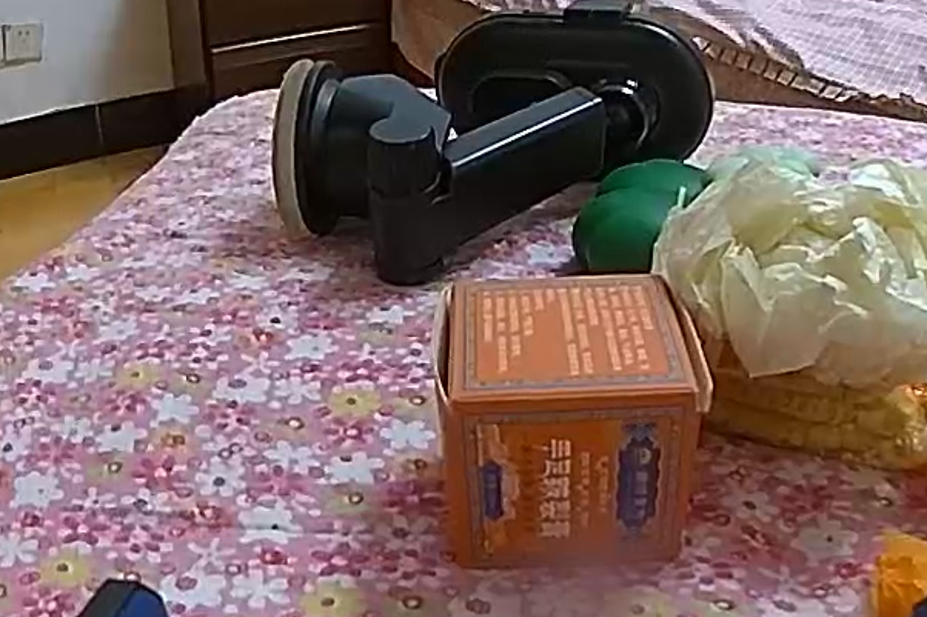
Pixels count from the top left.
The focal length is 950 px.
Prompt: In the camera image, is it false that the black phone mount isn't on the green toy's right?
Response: no

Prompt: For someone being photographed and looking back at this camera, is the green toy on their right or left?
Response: left

